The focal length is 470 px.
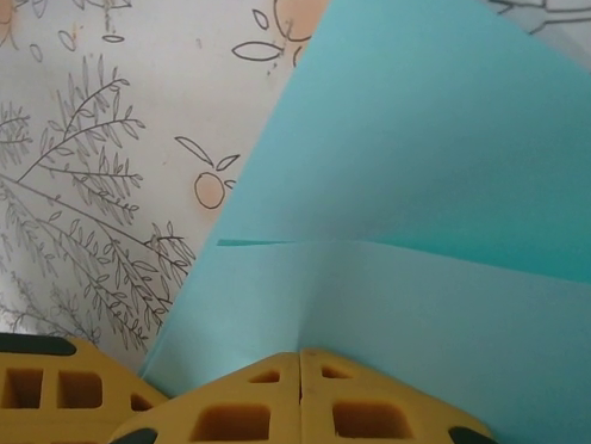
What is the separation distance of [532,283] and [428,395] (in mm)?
24

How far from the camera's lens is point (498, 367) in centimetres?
7.1

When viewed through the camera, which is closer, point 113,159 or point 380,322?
point 380,322

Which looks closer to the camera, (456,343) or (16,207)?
(456,343)

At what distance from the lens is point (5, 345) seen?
0.114 meters

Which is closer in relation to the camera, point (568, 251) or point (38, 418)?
point (568, 251)

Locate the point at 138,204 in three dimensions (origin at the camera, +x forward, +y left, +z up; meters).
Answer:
(0.115, 0.038, 0.004)

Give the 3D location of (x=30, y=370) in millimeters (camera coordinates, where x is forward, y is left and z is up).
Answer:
(111, 62, -35)

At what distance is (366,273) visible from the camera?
0.082m

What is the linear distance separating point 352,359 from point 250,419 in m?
0.022

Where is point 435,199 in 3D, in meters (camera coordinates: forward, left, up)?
(0.072, -0.021, 0.003)

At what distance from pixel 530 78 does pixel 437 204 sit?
0.072 ft

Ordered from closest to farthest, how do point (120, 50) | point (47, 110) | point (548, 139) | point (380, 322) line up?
1. point (548, 139)
2. point (380, 322)
3. point (120, 50)
4. point (47, 110)

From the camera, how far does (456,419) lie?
0.221 ft

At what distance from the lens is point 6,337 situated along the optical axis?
0.116 metres

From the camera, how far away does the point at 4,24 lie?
0.431 ft

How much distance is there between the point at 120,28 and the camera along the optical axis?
0.103 m

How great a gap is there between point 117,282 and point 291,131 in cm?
7.4

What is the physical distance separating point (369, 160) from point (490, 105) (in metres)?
0.020

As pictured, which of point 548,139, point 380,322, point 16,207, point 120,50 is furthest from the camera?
point 16,207

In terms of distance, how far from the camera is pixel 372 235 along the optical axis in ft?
0.260

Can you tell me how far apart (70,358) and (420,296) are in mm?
89

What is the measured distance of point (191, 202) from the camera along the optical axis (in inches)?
4.09
